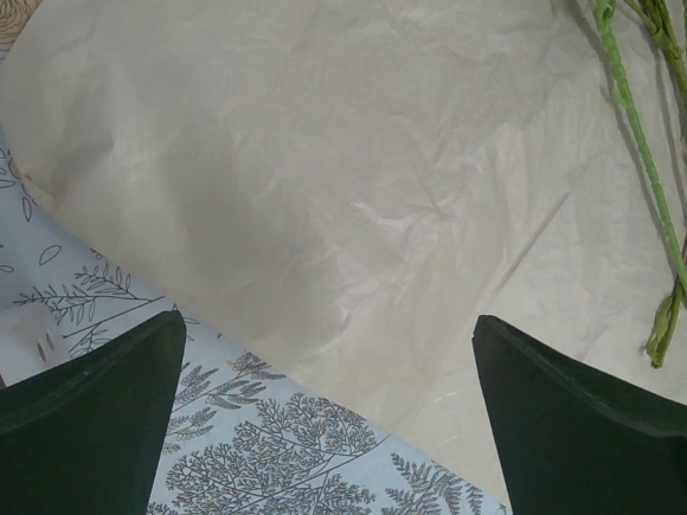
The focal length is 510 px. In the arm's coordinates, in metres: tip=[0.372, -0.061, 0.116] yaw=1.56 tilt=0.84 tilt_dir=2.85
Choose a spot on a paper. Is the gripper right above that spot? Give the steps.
Paper: at (323, 140)
Where the gripper would land: (281, 289)
Gap right in the picture: about 0.020 m
Gap up in the picture: about 0.066 m
Picture right, in the arm's axes = (cos(yaw), sin(yaw)) = (cos(1.56), sin(1.56)) = (0.011, 1.000)
Picture up, in the arm's axes = (-sin(yaw), cos(yaw)) = (-1.000, 0.011)
Move = gap right * picture right + gap up * picture up = 0.020 * (0.011, 1.000) + 0.066 * (-1.000, 0.011) = (-0.066, 0.021) m
New position = tip + move = (0.372, -0.061) + (-0.066, 0.021) = (0.306, -0.040) m
Distance to move = sqrt((-0.066)^2 + 0.021^2) = 0.069 m
Lined up (within 0.02 m)? 0.069 >= 0.02, so no
